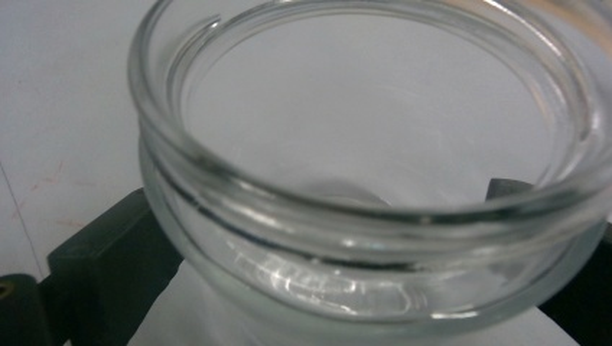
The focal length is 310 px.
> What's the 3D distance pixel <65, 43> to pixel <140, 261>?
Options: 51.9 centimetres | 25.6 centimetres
25.6 centimetres
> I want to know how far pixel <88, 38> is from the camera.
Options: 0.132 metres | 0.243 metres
0.243 metres
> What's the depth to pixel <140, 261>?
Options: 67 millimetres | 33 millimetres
67 millimetres
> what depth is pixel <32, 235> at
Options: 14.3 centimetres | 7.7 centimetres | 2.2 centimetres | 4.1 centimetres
14.3 centimetres
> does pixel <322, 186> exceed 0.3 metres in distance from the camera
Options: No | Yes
No
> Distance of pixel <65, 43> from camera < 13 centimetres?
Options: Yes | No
No
